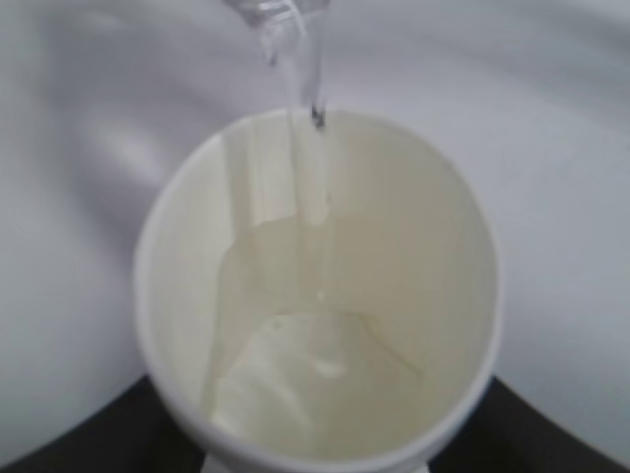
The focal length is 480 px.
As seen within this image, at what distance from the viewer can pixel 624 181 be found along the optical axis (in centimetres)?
25.2

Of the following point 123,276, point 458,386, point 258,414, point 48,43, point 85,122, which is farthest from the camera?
point 48,43

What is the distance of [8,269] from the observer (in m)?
0.190

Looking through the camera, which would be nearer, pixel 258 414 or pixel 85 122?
pixel 258 414

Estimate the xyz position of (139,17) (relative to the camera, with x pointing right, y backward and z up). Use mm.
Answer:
(-117, -325, 135)

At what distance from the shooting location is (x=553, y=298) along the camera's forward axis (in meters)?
0.199

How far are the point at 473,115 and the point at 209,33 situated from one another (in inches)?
6.98

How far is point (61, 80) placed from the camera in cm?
27.3

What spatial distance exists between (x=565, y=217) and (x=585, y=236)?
0.042 ft

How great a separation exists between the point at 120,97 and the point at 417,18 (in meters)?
0.218

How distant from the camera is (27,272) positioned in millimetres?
190

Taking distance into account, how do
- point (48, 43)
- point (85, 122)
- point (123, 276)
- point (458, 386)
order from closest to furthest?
point (458, 386), point (123, 276), point (85, 122), point (48, 43)

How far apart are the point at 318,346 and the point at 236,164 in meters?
0.076

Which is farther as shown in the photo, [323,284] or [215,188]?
[323,284]

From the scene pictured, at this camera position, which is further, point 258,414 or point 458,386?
point 258,414

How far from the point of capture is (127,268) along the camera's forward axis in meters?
0.194

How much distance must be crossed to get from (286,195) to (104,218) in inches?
4.59

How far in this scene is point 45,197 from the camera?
0.216 m

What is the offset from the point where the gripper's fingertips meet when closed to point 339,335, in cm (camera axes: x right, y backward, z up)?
(0.6, -4.2, -0.7)

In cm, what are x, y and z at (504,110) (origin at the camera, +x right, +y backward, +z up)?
(11.1, -28.6, 6.4)

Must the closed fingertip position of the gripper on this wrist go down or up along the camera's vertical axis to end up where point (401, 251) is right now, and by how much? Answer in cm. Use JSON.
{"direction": "up", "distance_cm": 2.3}

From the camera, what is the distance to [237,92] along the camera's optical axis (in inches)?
10.97

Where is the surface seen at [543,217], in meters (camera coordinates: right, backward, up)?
(0.108, -0.230, 0.001)

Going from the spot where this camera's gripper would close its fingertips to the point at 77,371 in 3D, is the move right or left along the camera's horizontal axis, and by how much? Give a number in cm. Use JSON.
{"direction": "left", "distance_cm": 8.3}

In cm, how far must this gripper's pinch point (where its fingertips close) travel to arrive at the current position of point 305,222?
3.6

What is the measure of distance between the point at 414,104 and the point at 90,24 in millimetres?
214

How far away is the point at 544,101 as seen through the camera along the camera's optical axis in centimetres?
29.6
